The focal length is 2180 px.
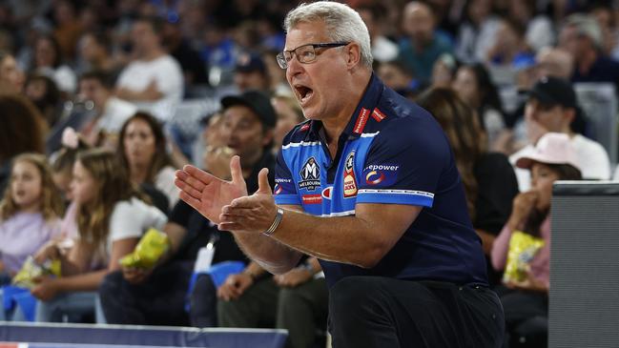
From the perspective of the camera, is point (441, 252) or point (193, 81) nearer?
point (441, 252)

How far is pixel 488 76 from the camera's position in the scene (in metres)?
16.5

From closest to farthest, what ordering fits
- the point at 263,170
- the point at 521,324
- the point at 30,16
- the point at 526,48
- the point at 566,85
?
the point at 263,170 → the point at 521,324 → the point at 566,85 → the point at 526,48 → the point at 30,16

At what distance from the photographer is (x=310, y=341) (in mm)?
11375

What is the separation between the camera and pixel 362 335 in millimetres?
7098

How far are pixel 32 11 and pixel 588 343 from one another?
2699 centimetres

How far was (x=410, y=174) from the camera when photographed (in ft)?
24.2

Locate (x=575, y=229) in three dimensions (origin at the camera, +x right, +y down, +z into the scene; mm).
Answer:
(943, 196, 7734)

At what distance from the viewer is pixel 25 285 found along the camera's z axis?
13.0 metres

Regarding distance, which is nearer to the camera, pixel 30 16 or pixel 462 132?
pixel 462 132

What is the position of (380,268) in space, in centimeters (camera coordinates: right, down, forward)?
(25, 33, 770)

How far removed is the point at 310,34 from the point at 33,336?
3610 millimetres

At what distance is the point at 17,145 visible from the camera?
17.1m

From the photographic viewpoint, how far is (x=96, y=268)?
13.1m

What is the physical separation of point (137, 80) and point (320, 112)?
46.5ft

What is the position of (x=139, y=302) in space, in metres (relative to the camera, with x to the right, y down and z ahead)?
(-0.96, 0.73, 12.33)

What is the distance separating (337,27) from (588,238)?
3.81 ft

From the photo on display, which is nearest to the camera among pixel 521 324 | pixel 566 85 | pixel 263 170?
pixel 263 170

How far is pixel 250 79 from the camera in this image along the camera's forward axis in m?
17.3

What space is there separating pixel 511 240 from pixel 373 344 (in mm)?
3790

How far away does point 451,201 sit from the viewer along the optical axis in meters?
7.78

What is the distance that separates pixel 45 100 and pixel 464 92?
18.5 ft

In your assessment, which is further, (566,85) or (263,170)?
(566,85)
